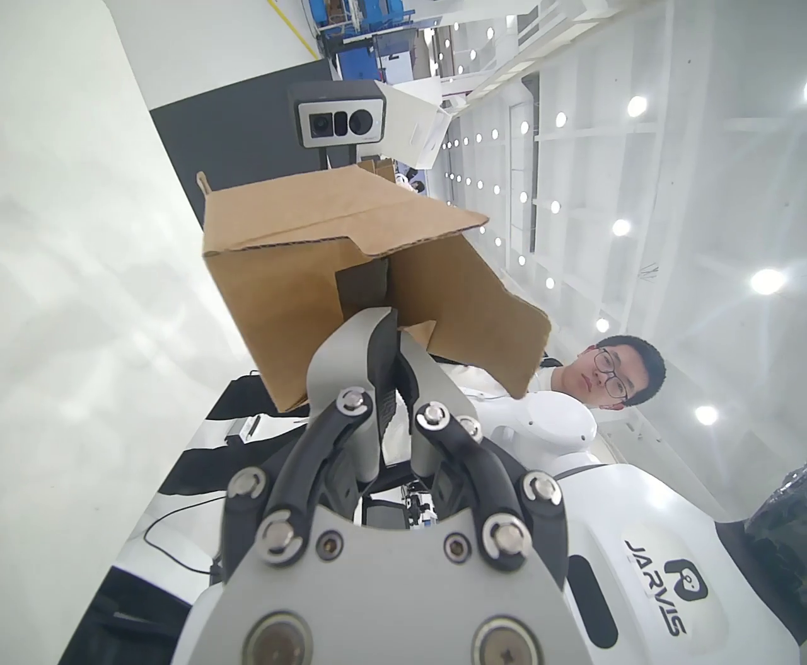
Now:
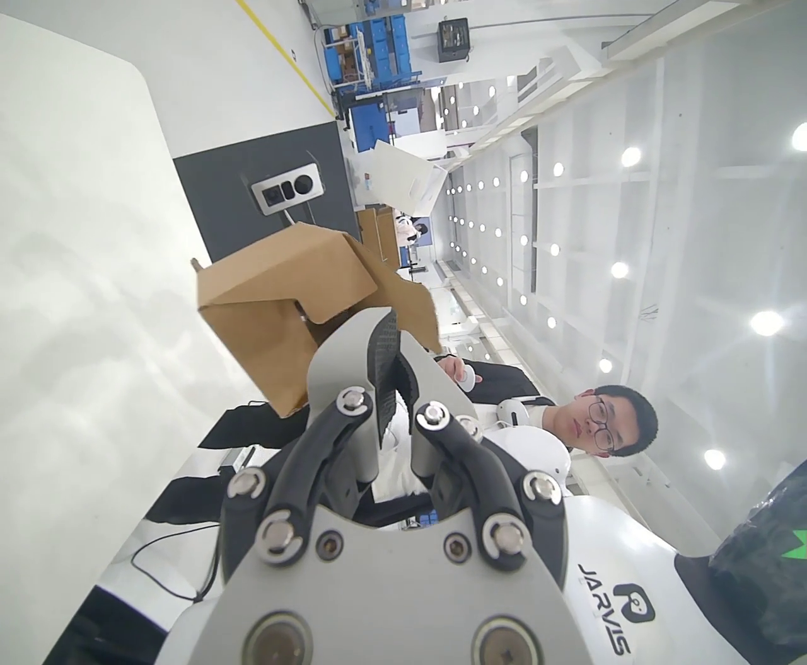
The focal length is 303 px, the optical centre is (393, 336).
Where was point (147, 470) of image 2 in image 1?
[154, 455]
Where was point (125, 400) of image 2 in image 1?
[121, 383]
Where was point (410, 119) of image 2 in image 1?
[402, 66]
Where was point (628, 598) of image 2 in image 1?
[680, 575]
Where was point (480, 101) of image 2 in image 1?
[477, 44]
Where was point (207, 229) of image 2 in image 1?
[191, 190]
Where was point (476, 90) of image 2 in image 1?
[473, 32]
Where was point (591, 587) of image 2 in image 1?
[641, 565]
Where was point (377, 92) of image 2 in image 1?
[366, 35]
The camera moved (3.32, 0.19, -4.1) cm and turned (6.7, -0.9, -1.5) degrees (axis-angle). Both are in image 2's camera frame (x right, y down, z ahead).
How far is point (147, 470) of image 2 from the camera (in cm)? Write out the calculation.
Same point in image 1: (154, 455)
Lens distortion: too large to triangulate
Depth ≈ 38.9 cm
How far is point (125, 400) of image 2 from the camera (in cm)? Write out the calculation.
Same point in image 1: (121, 383)
Lens distortion: too large to triangulate
Depth ≈ 37.5 cm
